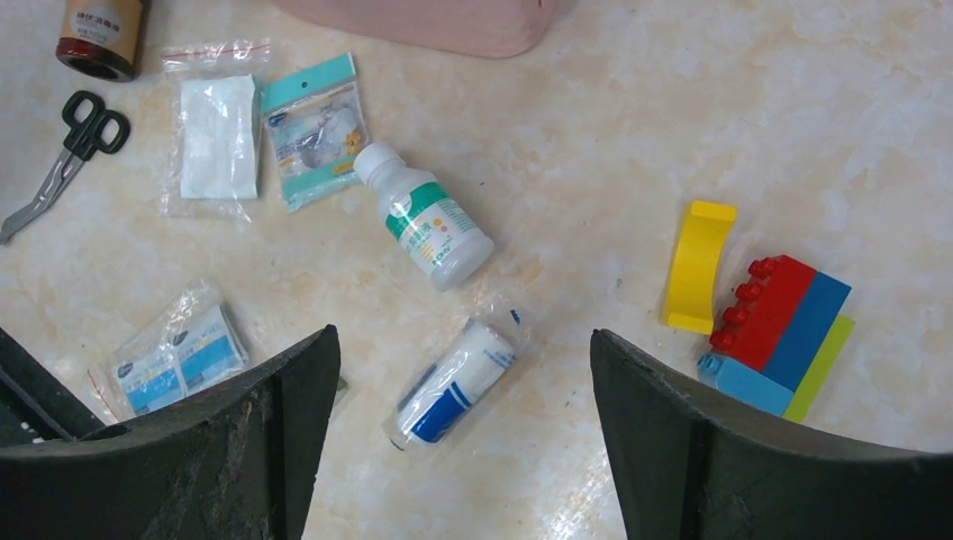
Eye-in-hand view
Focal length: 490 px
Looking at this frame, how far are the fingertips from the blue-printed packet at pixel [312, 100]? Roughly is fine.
Roughly 27 cm.
